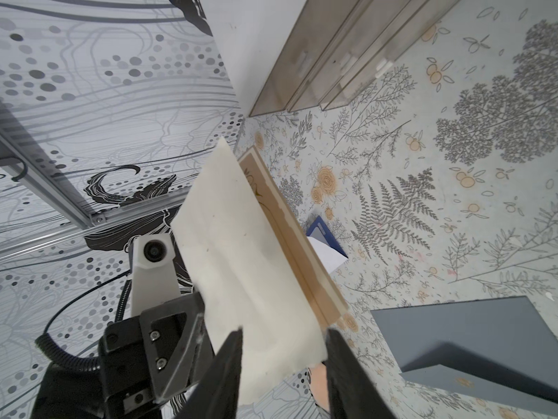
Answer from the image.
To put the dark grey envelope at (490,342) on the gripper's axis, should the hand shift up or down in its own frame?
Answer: down
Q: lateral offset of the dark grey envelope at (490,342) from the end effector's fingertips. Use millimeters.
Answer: 220mm right
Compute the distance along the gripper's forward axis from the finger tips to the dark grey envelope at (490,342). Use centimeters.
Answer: 10.4cm
